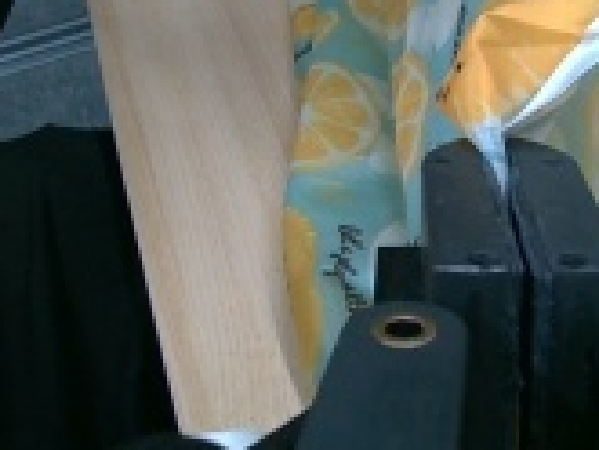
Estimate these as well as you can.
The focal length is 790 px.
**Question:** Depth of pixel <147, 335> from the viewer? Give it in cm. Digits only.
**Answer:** 33.4

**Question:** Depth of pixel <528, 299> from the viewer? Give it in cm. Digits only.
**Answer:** 8.0

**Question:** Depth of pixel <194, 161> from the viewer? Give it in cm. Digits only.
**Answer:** 28.0

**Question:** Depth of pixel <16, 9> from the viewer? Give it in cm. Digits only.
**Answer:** 138.1

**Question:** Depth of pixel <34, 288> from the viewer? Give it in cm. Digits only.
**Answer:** 35.0

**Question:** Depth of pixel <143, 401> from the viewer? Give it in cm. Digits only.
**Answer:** 32.2

